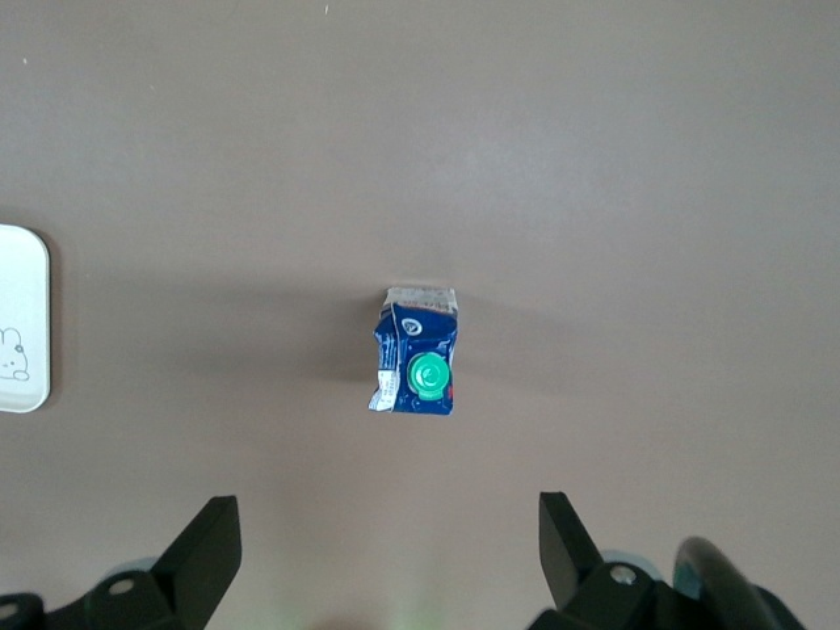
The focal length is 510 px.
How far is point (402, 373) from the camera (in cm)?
39.1
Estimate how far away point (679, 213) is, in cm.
56.1
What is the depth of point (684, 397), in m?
0.60
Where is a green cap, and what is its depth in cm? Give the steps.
Position in the image: (427, 368)
Edges: (429, 353), (429, 399)
Span in pixels = 399 - 353 = 46 px
Actual span ~ 3.5 cm
Depth = focal length * actual span / span in pixels = 510 * 3.5 / 46 = 38.8 cm
